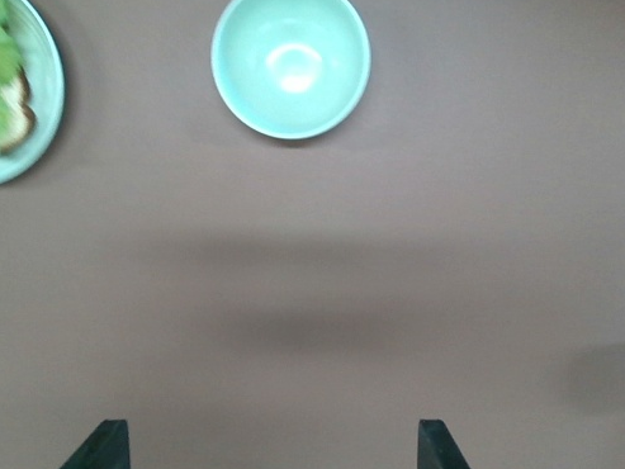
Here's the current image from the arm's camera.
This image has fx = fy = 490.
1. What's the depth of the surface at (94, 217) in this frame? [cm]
49.5 centimetres
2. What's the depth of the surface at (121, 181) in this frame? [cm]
49.1 centimetres
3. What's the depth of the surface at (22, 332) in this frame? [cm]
51.1 centimetres
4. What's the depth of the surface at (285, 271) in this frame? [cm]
50.8 centimetres
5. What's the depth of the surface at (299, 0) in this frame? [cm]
43.5 centimetres
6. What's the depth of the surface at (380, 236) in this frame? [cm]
50.4 centimetres
